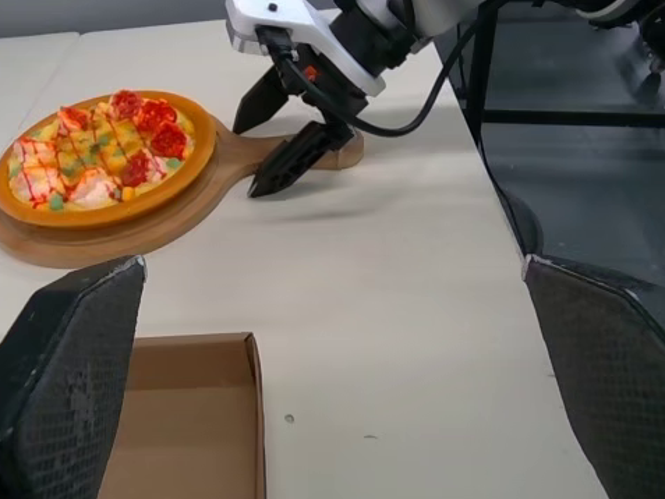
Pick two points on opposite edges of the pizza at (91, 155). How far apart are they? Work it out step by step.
Physical span: about 14.3 cm
Opposite edges: (8, 180), (193, 125)
Span in pixels = sqrt((193 - 8)^2 + (180 - 125)^2) = 193 px
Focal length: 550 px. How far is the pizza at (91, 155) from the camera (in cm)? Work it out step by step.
Depth = focal length * physical span / span in pixels = 550 * 14.3 / 193 = 40.8 cm
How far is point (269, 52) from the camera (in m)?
0.329
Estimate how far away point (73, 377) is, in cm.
6.8
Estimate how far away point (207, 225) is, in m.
0.379
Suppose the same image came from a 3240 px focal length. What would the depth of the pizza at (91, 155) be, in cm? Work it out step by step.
Depth = focal length * physical span / span in pixels = 3240 * 14.3 / 193 = 240.1 cm
